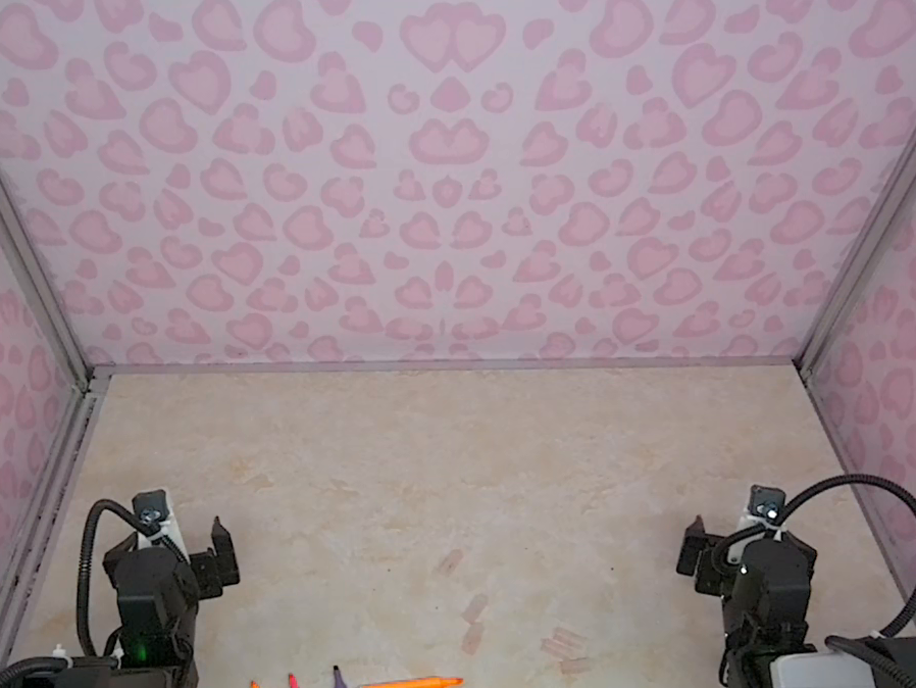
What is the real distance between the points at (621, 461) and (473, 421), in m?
0.225
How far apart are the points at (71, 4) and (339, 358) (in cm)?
60.3
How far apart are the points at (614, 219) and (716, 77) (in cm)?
21.4
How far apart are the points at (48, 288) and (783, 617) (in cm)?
104.9
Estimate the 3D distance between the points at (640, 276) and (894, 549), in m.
0.522
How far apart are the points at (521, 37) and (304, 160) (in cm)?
30.8
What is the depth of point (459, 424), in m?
1.160
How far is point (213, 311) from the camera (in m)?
1.176
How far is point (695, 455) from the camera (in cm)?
112.4
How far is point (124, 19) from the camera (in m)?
0.865
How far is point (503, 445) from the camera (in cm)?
113.3
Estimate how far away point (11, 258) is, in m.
1.063
